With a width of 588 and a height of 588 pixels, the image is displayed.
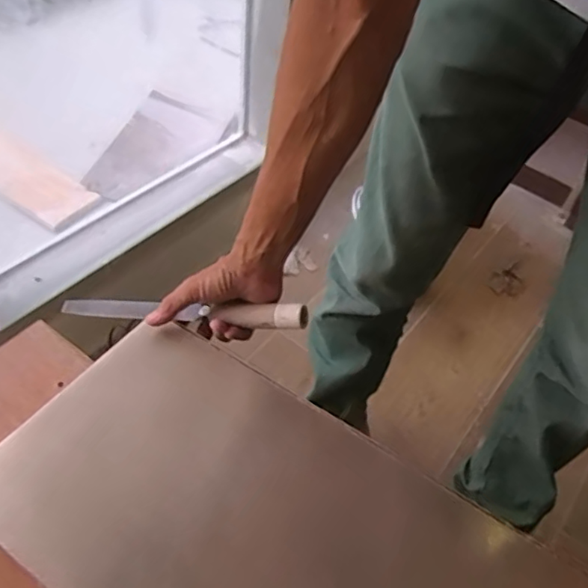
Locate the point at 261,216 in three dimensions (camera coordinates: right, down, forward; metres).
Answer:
(-0.029, -0.069, 0.496)

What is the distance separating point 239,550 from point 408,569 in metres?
0.153

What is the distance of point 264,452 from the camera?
0.542 m

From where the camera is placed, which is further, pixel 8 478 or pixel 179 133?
pixel 179 133

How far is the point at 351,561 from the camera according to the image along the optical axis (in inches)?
20.30

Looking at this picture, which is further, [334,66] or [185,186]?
[185,186]

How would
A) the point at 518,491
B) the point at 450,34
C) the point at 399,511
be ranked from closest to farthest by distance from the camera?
1. the point at 450,34
2. the point at 399,511
3. the point at 518,491

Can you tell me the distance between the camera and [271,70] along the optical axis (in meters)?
1.144

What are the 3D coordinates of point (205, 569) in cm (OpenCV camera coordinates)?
(-7.9, 24.4, 49.6)

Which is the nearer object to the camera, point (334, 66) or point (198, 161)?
point (334, 66)

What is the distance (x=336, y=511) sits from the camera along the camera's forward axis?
1.749 ft

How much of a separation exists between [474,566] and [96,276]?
760 millimetres

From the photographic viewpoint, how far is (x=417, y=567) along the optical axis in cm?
50.5

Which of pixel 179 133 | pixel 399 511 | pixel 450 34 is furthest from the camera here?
pixel 179 133

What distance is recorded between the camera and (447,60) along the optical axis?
46.9 cm

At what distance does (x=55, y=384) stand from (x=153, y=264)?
539 millimetres

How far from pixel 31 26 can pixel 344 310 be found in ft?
6.700

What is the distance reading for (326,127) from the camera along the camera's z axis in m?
0.421

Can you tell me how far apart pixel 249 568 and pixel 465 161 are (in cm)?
41.6

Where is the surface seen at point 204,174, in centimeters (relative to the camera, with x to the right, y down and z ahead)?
(-19.0, -25.4, 119.4)

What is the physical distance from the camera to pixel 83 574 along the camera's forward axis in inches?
17.41

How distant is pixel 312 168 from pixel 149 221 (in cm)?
69.2

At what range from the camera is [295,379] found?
3.477ft
